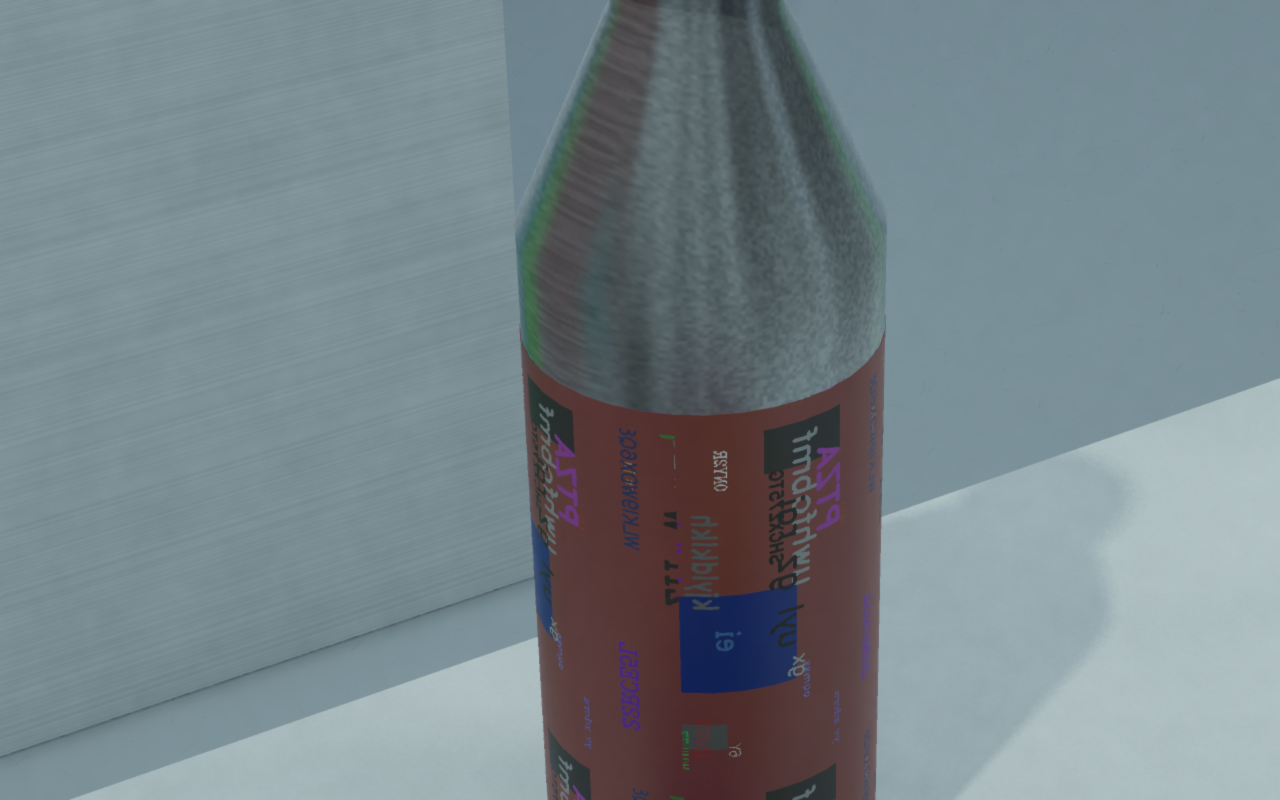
Question: Which one is less deep in the scene, point [505, 329] or point [1215, 736]?
Answer: Point [1215, 736]

Question: point [164, 533] vs point [1026, 349], which is further away
Answer: Point [1026, 349]

Question: How far off is point [1181, 31] from whoever took this picture?
Answer: About 2.57 m

Question: How far back from the lens is point [646, 299]?
Answer: About 0.40 m

